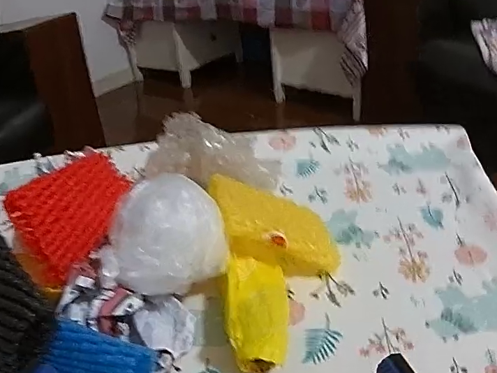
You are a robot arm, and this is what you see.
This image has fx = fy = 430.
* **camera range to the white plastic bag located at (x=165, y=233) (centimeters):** 19.9
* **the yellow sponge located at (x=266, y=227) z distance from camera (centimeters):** 22.6
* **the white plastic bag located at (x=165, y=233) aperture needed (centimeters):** 5.6
